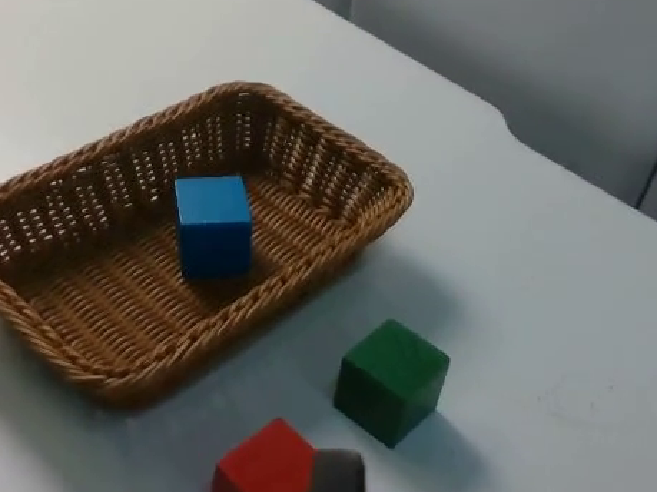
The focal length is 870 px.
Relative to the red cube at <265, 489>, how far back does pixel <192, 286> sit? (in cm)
16.5 centimeters

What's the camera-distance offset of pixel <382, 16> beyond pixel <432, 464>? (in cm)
46.7 centimeters

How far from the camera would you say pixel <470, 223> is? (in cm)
74.1 centimeters

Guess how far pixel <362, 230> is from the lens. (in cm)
61.0 centimeters

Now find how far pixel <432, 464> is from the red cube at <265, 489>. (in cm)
13.4 centimeters

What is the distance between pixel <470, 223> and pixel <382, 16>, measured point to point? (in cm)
37.4 centimeters

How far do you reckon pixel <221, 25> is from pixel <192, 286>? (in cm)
41.2 centimeters

